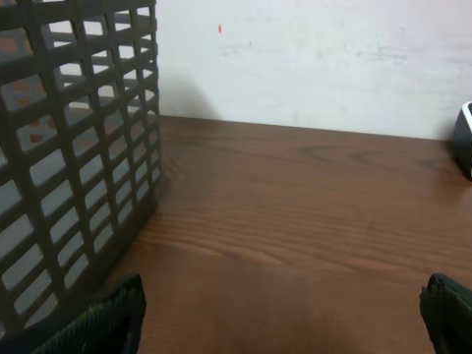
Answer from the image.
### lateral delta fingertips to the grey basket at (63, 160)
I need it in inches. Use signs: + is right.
-5.8

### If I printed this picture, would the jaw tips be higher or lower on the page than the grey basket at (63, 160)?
lower

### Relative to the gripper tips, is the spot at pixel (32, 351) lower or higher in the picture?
lower

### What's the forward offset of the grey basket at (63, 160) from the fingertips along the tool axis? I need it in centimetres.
12.6

